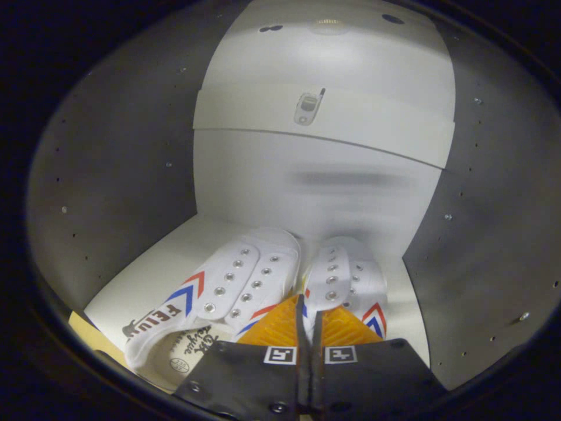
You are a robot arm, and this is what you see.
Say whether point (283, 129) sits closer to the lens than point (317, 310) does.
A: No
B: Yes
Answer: A
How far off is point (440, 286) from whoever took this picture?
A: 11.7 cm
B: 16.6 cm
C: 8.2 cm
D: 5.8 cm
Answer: A
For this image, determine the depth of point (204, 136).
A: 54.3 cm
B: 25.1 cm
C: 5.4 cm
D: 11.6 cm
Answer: B
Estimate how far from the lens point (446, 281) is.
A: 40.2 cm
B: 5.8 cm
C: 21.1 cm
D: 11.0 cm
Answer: D
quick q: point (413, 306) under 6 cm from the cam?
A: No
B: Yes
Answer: A
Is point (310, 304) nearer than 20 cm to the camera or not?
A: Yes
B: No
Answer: A
